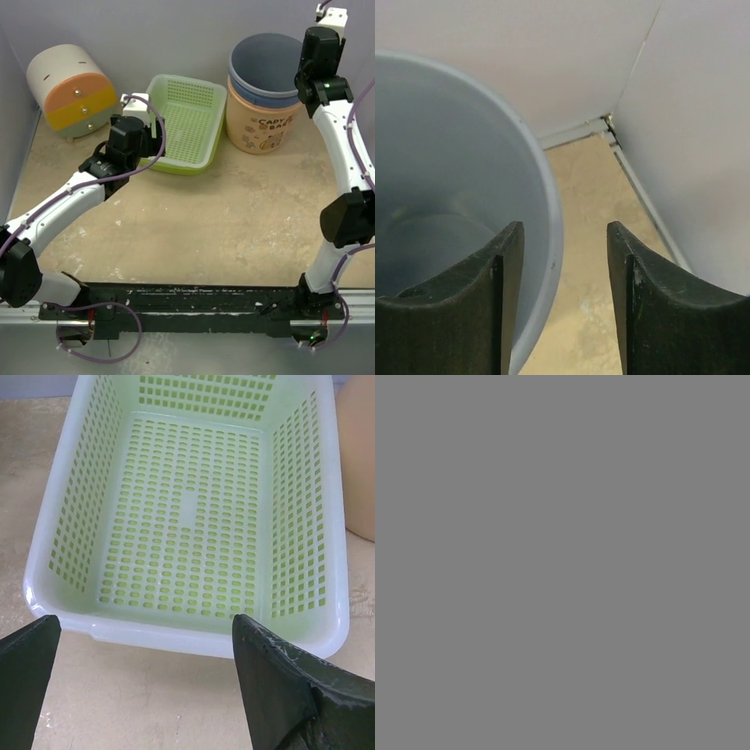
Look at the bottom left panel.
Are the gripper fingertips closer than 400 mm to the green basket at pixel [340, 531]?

yes

